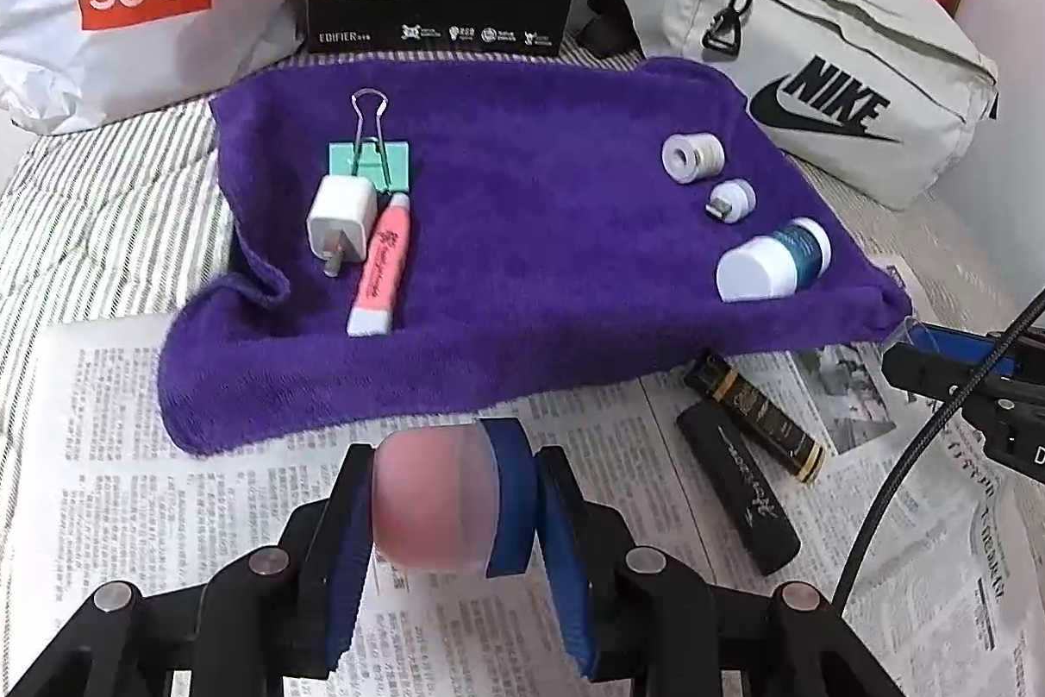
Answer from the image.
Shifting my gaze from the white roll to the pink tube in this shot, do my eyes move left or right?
left
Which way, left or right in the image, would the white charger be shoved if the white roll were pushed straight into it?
left
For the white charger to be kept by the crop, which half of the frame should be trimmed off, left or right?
right
